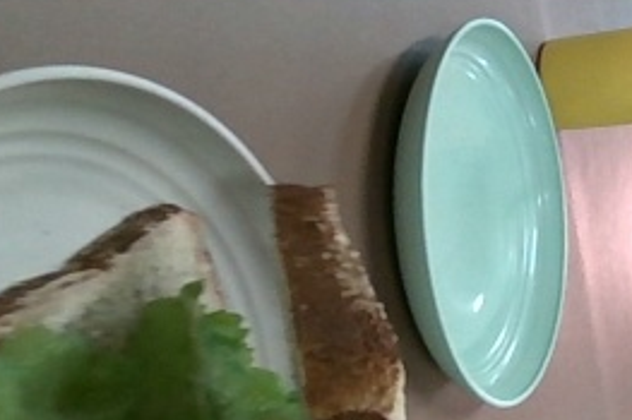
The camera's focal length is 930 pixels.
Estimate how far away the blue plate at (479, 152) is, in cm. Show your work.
Real size: about 19.7 cm
Edge pixels: (480, 20), (480, 397)
Apparent size = 397 - 20 = 377 px
Distance from the camera = focal length * real size / apparent size = 930 * 19.7 / 377 = 48.6 cm
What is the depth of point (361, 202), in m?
0.415
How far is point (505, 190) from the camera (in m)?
0.559
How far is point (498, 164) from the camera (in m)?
0.549
